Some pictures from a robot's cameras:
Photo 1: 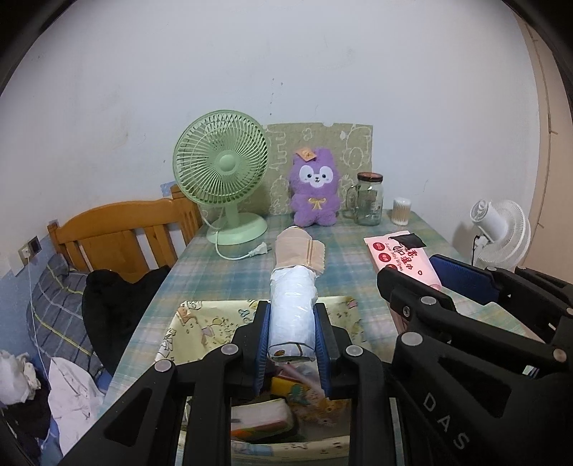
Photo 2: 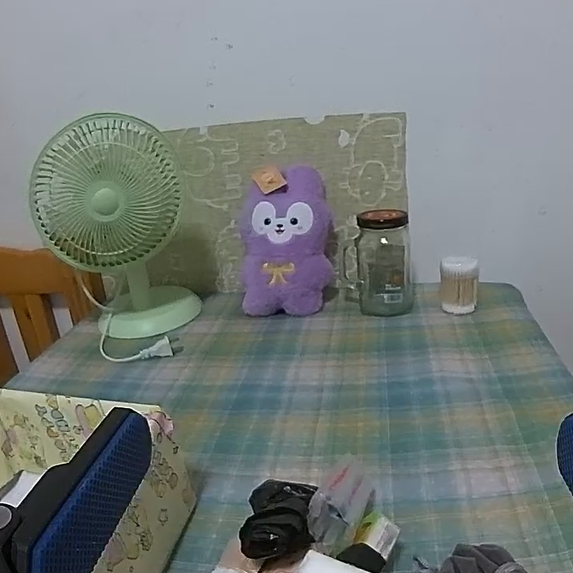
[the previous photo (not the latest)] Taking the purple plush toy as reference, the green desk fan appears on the left side in the photo.
